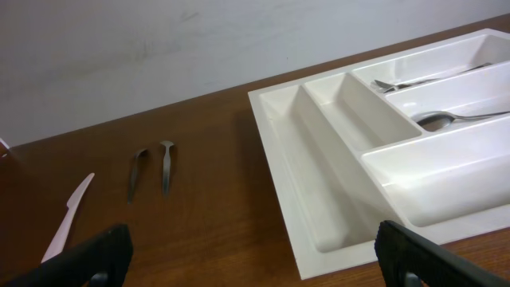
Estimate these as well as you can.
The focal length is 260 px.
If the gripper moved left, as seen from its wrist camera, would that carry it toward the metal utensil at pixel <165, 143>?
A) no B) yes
B) yes
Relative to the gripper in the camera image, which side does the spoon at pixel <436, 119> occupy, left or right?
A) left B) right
B) right
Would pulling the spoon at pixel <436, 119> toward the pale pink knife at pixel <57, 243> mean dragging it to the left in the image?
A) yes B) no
A) yes
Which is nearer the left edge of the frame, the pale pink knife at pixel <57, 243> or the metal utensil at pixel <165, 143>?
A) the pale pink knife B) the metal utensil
A) the pale pink knife
